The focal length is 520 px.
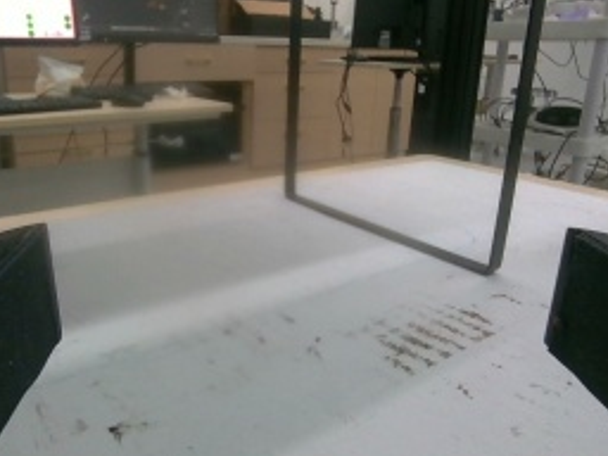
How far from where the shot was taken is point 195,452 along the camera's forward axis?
0.569 feet

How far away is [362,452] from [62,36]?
1.490 metres

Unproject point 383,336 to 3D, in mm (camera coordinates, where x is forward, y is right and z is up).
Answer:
(253, 37, -51)

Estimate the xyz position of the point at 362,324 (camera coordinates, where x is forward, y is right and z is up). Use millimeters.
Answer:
(263, 28, -48)

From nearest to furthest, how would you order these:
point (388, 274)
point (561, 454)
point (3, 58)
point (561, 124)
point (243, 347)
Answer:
point (561, 454) → point (243, 347) → point (388, 274) → point (3, 58) → point (561, 124)

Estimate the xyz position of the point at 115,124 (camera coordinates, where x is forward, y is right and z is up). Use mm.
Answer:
(1206, -461, 252)

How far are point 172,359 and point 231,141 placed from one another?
249.1 cm

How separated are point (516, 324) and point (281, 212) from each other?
20.8 centimetres

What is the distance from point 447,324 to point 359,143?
2.675 metres

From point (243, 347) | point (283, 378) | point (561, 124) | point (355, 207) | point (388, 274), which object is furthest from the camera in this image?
point (561, 124)

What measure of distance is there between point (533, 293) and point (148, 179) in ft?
5.307

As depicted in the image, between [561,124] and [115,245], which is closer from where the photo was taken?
[115,245]

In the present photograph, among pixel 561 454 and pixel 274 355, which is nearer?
pixel 561 454

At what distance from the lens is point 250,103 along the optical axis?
8.605ft

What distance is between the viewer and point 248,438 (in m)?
0.182

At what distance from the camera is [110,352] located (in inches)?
8.79

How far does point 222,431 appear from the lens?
184mm

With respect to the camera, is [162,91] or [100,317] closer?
[100,317]

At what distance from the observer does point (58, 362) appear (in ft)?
0.697

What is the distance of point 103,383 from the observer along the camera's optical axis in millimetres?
203

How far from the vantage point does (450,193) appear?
506 mm

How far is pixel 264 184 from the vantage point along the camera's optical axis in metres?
0.504

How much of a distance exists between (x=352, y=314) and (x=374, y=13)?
174.6cm
